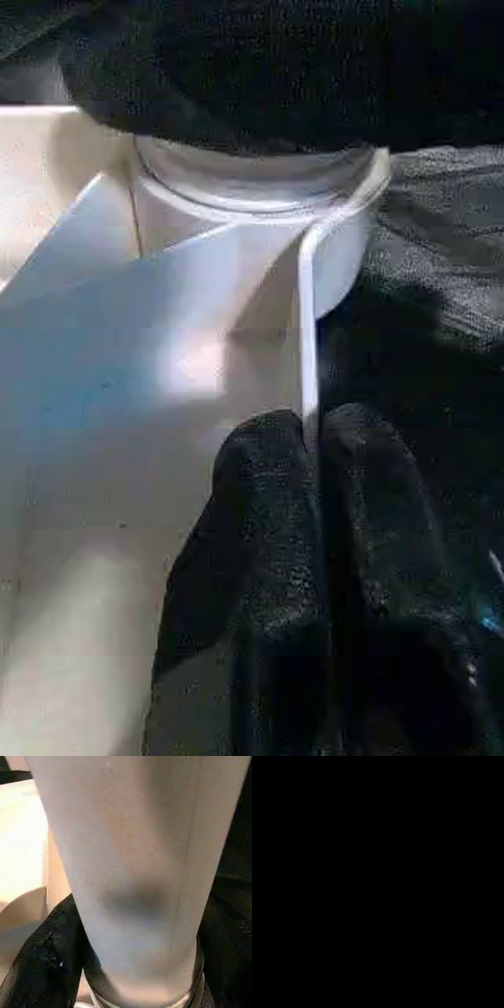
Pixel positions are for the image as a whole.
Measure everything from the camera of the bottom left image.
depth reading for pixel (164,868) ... 5.0 cm
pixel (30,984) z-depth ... 6.1 cm
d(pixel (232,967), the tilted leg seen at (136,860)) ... 5.2 cm
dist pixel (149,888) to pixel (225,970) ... 4.5 cm
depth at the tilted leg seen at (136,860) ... 4.9 cm
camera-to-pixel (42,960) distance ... 6.7 cm
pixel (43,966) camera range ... 6.6 cm
